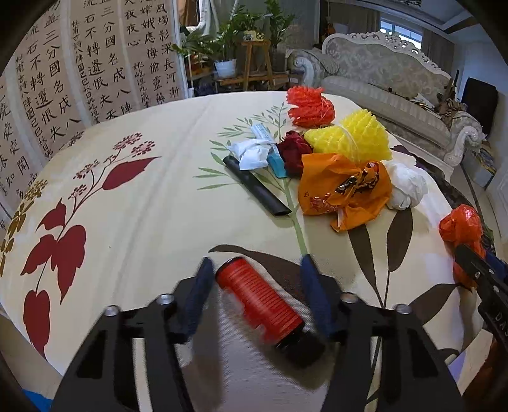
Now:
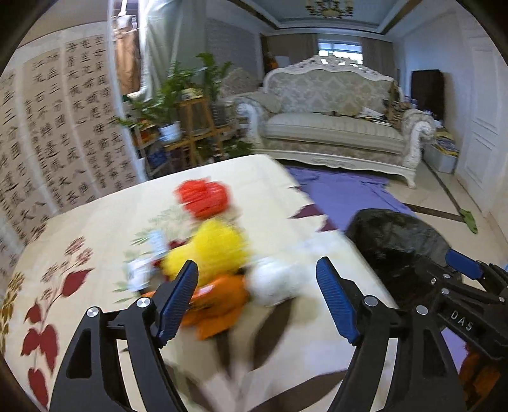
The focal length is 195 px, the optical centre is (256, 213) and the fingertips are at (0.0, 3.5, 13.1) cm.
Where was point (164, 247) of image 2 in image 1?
[272, 138]
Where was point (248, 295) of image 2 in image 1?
[390, 190]
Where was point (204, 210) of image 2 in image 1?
[313, 117]
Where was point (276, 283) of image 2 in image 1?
[413, 183]
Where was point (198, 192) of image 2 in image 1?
[309, 97]
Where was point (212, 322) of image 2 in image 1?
[355, 210]
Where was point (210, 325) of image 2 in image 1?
[353, 214]
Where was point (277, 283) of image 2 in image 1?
[414, 183]
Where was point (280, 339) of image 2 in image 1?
[409, 244]
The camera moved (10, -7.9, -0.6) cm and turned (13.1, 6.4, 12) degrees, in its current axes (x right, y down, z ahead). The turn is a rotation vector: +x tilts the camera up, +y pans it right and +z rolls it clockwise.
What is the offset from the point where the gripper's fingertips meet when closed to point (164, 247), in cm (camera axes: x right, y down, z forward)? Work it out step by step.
In image 1: (272, 138)
Lens distortion: too large to triangulate
Estimated depth ≈ 23.6 cm
Right of the camera ≈ -12.2 cm
Down from the camera ≈ 4.6 cm
From the fingertips = (right, down, depth) − fingertips = (-12.2, 4.6, 23.6) − (0.0, 3.5, 13.1) = (-12.2, 1.1, 10.5) cm
Would the fingertips close on that exact spot? no
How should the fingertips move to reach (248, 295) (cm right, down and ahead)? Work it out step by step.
In image 1: (390, 190)
Lens distortion: too large to triangulate
Estimated depth ≈ 16.2 cm
Right of the camera ≈ -0.7 cm
Down from the camera ≈ 7.3 cm
From the fingertips = (right, down, depth) − fingertips = (-0.7, 7.3, 16.2) − (0.0, 3.5, 13.1) = (-0.7, 3.8, 3.1) cm
Would the fingertips close on that exact spot? no
